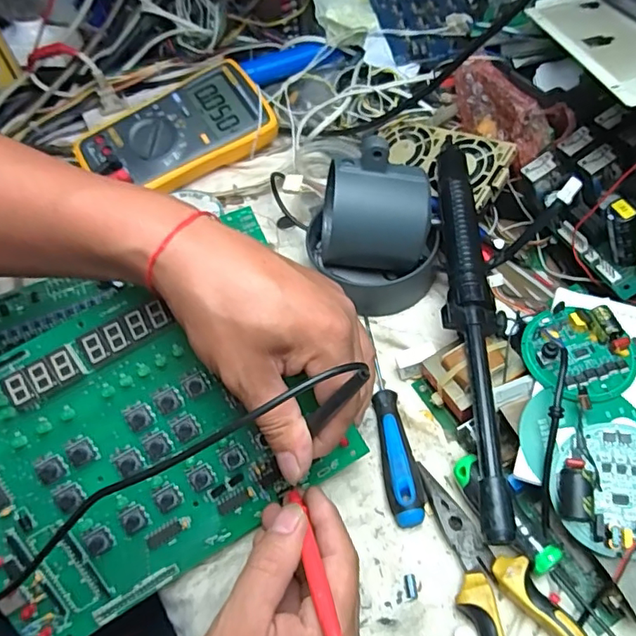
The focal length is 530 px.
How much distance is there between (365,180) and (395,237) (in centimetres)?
4.7

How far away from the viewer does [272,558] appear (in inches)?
10.19

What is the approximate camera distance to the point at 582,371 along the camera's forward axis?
319 millimetres

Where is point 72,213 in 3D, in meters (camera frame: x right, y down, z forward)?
(-0.109, -0.047, 0.252)

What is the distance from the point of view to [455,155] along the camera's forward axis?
0.437 meters

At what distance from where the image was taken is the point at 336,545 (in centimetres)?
26.9

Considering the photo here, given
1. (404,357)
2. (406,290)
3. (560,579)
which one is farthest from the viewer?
(406,290)

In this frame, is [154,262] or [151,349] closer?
[154,262]

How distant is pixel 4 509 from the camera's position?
12.19 inches

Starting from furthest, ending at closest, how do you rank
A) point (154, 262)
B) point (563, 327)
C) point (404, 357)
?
point (404, 357) → point (563, 327) → point (154, 262)

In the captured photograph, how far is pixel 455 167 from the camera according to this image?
1.429ft

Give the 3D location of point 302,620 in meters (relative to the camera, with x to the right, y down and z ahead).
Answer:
(-0.007, 0.140, 0.244)

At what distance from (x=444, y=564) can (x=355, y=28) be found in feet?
1.684

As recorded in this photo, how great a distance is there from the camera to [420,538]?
1.051 ft

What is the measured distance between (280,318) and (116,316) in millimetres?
115

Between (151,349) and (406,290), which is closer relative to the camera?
(151,349)

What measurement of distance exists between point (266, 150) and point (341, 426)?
0.365m

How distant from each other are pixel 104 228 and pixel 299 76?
400mm

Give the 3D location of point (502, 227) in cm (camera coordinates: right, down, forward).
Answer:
(17.0, -8.3, 47.4)

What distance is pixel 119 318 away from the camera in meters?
0.311

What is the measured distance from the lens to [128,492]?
1.035 ft

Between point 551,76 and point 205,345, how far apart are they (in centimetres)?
34.7

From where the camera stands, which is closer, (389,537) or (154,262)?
(154,262)
